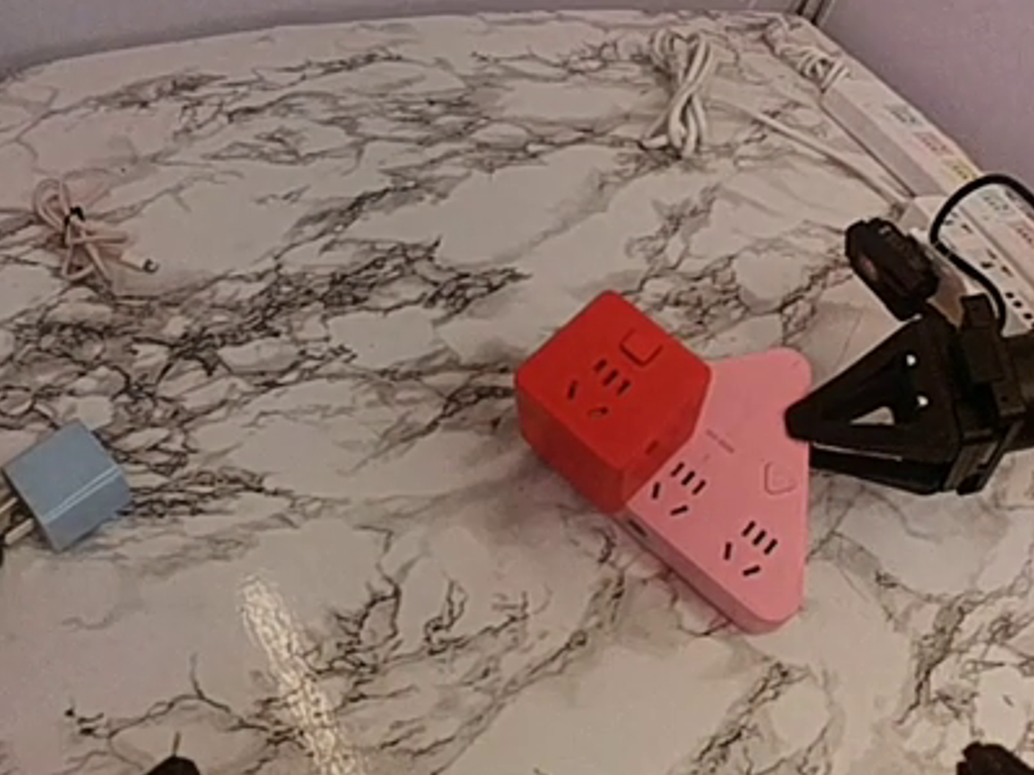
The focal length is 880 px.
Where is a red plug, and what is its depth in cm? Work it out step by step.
Pixel: (607, 395)
Edges: (547, 462), (669, 335)
Apparent size = √((669 − 547)² + (462 − 335)²) = 176 px
Actual size ≈ 7.5 cm
Distance from the camera = focal length × actual size ÷ apparent size = 880 × 7.5 ÷ 176 = 37.5 cm
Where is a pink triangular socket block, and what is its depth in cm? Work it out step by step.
Pixel: (724, 511)
Edges: (712, 604), (716, 363)
Apparent size = √((716 − 712)² + (604 − 363)²) = 241 px
Actual size ≈ 11.3 cm
Distance from the camera = focal length × actual size ÷ apparent size = 880 × 11.3 ÷ 241 = 41.3 cm
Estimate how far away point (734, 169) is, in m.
0.658
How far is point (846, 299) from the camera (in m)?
0.581
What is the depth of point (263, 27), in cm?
64.0
